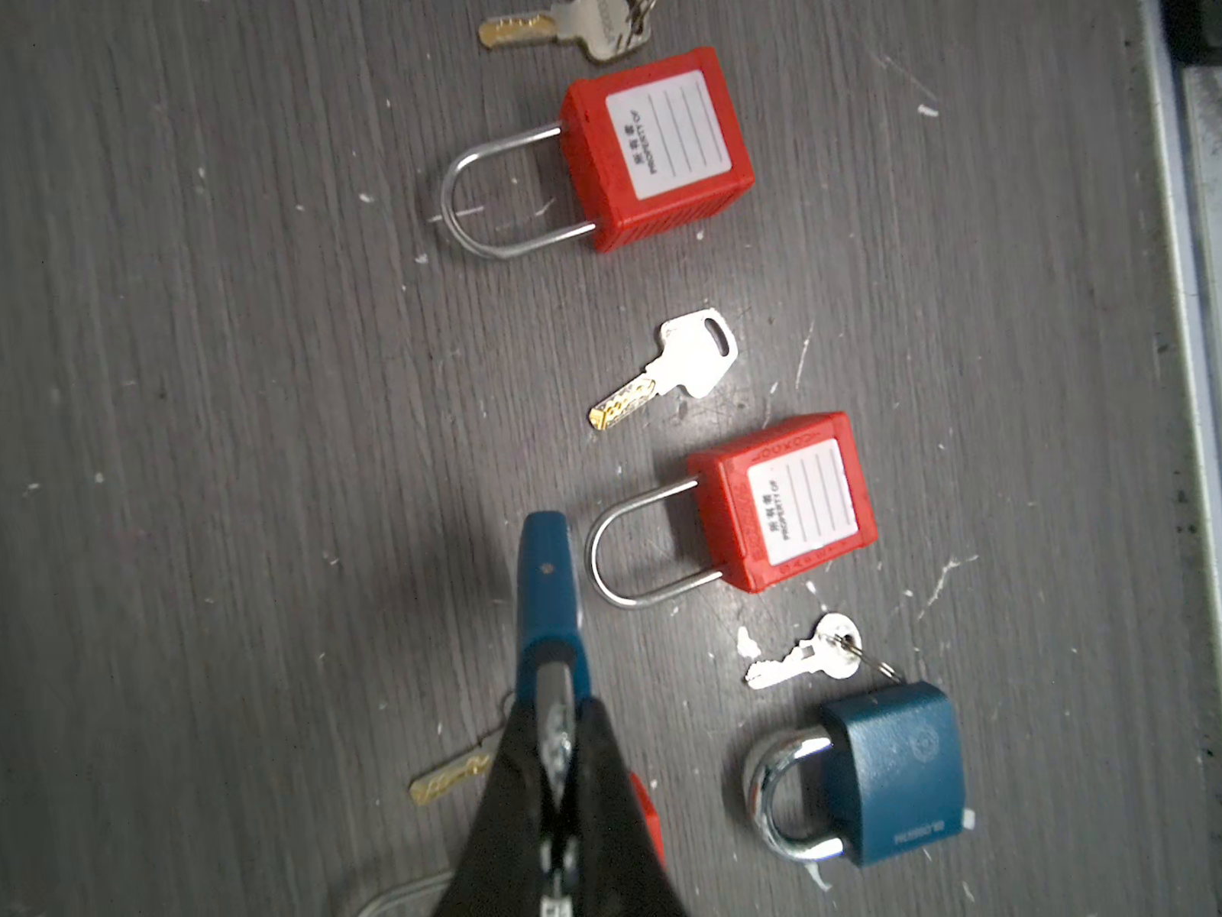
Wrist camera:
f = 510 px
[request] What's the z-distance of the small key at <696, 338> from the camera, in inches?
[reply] 6.4 inches.
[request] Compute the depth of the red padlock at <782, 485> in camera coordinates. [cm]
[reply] 14.6 centimetres.
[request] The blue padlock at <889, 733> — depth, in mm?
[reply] 158 millimetres.
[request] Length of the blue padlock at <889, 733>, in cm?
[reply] 7.1 centimetres.
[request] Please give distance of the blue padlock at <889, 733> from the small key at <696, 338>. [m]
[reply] 0.129 metres.
